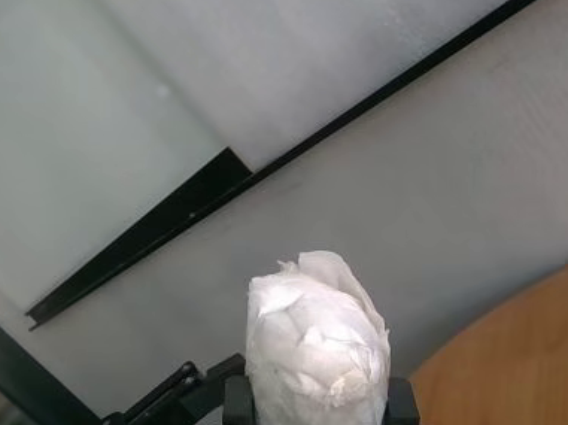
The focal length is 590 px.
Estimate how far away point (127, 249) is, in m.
1.080
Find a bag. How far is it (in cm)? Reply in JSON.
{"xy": [316, 376], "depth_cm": 13.6}
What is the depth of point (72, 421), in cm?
207.0
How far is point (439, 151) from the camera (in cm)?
58.3
